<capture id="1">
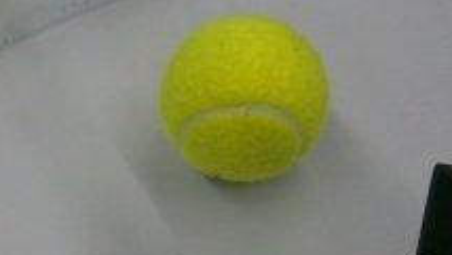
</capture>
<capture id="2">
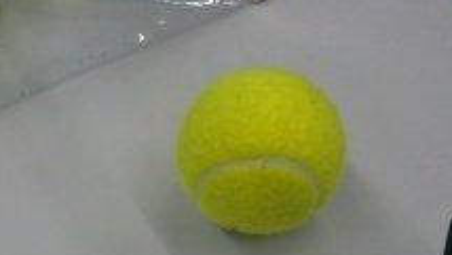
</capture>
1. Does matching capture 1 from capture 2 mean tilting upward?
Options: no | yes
no
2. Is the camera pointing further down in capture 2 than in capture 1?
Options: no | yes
no
